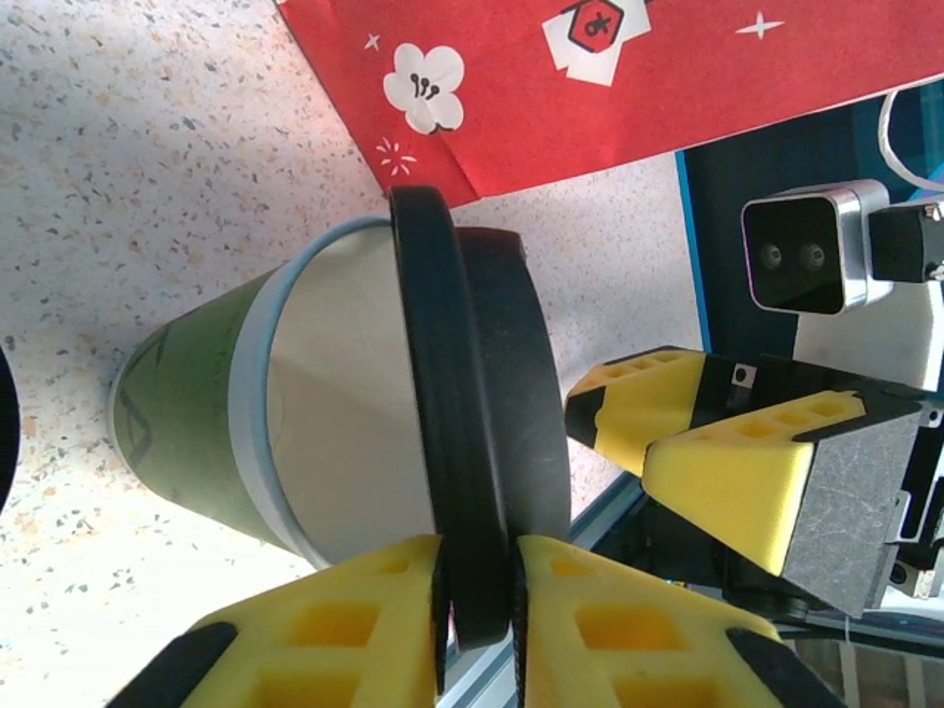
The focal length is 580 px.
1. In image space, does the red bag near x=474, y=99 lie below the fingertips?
No.
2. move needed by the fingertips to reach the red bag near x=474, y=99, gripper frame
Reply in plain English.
Your fingertips get to the red bag if you move the hand 0.1 inches to the left, 2.3 inches up and 7.0 inches forward.
